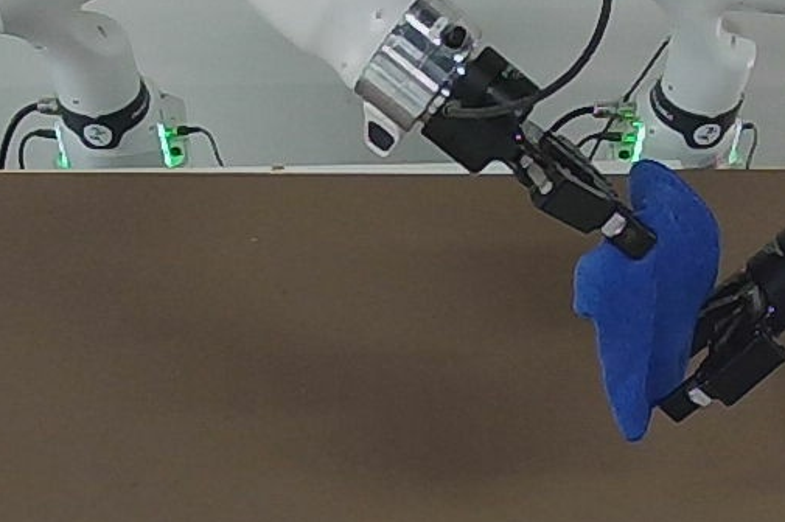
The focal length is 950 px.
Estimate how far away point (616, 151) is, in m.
1.432
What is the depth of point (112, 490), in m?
0.969
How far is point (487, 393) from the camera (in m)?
1.046
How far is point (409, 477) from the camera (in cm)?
98.6
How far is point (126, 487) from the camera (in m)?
0.971
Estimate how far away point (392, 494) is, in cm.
97.3
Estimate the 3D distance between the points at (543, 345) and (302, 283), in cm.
29.4
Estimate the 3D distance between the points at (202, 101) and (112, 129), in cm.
67.1
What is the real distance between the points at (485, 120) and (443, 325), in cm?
49.1
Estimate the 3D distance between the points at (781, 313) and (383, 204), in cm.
61.9
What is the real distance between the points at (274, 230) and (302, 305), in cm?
12.5
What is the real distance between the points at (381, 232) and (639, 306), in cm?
55.1
